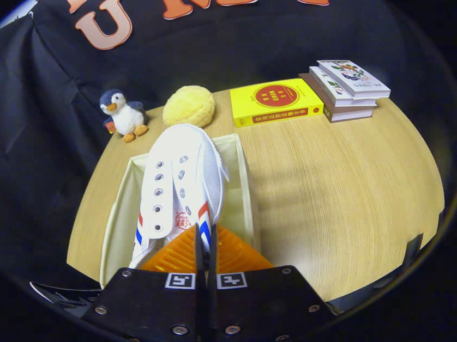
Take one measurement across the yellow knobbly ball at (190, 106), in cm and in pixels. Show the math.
Actual span ~ 14.8 cm
Opposite edges: (164, 105), (215, 107)
Span in pixels = sqrt((215 - 164)**2 + (107 - 105)**2) = 51 px
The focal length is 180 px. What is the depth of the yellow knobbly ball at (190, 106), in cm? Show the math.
Depth = focal length * actual span / span in pixels = 180 * 14.8 / 51 = 52.2 cm
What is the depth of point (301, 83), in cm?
49.5
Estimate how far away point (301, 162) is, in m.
0.352
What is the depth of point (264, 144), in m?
0.422
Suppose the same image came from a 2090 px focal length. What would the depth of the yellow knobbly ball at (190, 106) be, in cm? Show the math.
Depth = focal length * actual span / span in pixels = 2090 * 14.8 / 51 = 606.5 cm
